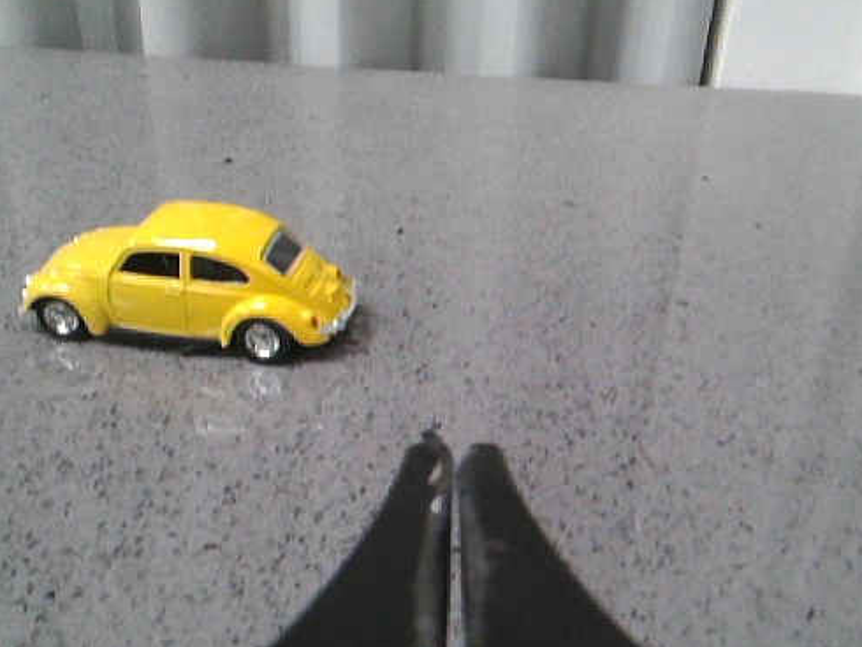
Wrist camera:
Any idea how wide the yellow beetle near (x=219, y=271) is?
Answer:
47 mm.
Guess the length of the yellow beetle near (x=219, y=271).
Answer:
103 mm.
